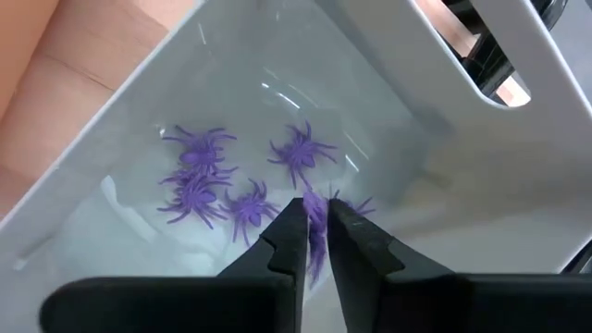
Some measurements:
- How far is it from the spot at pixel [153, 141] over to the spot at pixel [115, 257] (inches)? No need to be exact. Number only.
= 2
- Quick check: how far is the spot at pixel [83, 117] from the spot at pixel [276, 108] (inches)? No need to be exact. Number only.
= 3
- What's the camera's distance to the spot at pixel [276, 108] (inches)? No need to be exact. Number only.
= 6
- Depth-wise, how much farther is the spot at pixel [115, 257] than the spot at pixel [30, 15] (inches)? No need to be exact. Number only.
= 1
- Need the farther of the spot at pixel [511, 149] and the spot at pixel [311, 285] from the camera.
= spot at pixel [311, 285]
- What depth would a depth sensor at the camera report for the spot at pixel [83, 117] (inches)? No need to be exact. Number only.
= 5
